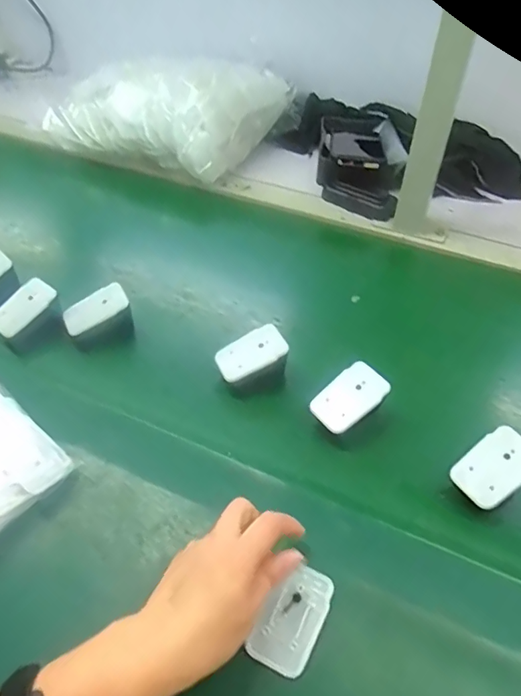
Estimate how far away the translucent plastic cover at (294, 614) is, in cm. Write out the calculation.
Opposite edges: (316, 571), (268, 668)
Physical size ~ 7.6 cm
Size in pixels = sqrt((316 - 268)**2 + (668 - 571)**2) = 108 px
Focal length ~ 510 px
Depth = focal length * physical size / size in pixels = 510 * 7.6 / 108 = 35.9 cm
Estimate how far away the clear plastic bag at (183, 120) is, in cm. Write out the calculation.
Opposite edges: (43, 130), (293, 89)
Physical size ~ 38.9 cm
Size in pixels = sqrt((293 - 43)**2 + (130 - 89)**2) = 253 px
Depth = focal length * physical size / size in pixels = 510 * 38.9 / 253 = 78.4 cm
